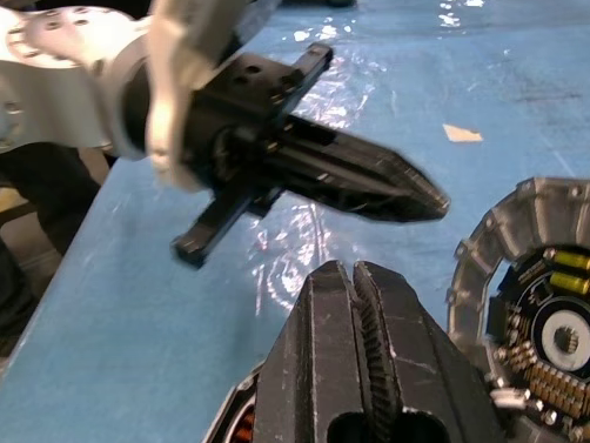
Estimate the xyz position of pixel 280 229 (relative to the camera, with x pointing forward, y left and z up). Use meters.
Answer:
(0.294, 0.009, -0.006)

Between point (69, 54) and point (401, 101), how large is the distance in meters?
0.29

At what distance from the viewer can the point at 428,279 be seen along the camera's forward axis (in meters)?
0.25

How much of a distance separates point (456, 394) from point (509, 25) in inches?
22.37

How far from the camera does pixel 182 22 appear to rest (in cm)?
15.2

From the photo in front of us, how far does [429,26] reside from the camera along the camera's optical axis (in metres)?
0.55

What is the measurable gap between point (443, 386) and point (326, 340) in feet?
0.06

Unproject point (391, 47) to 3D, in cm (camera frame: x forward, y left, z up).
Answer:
(50.7, -10.6, 18.8)

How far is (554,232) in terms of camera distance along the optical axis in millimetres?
133

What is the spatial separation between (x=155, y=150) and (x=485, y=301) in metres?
0.13

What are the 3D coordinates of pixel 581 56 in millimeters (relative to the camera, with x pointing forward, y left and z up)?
(445, -275, 158)

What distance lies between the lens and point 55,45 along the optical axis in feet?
0.63

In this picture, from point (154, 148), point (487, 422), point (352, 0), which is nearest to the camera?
point (487, 422)

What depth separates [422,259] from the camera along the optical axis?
26.1 centimetres

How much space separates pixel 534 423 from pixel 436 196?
0.272 feet

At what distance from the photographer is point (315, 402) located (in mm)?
61

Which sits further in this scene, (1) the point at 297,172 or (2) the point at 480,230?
(1) the point at 297,172

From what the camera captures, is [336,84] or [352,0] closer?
[336,84]

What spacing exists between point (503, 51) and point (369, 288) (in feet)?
1.55

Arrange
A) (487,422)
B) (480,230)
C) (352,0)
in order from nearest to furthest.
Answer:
1. (487,422)
2. (480,230)
3. (352,0)

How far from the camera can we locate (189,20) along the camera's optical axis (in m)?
0.15

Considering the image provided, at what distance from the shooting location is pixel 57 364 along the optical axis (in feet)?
0.77
